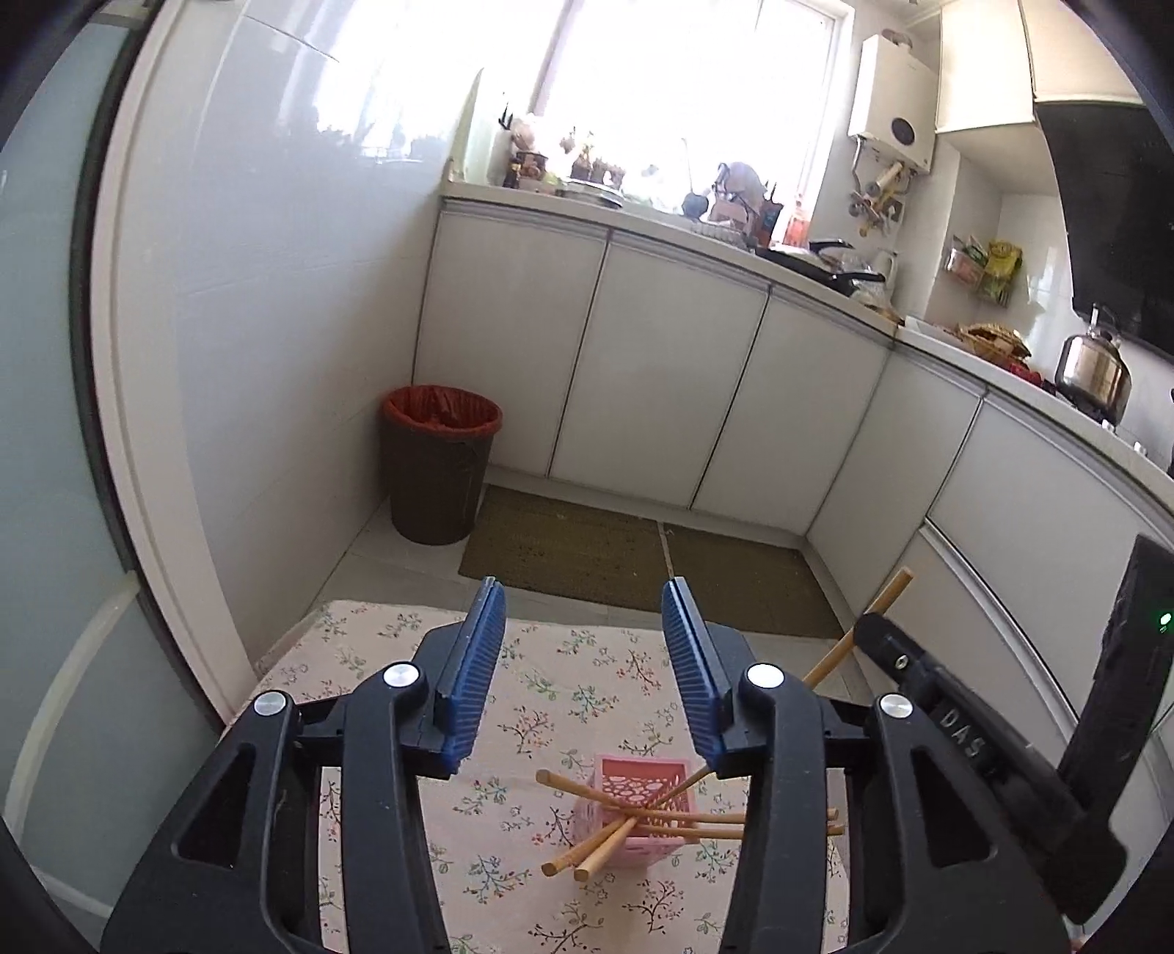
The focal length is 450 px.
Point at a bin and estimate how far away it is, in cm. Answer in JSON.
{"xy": [438, 432], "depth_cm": 82.3}
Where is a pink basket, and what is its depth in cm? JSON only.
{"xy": [633, 780], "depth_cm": 30.4}
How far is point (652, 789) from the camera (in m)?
0.311
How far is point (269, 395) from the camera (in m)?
0.487
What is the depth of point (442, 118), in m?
0.670
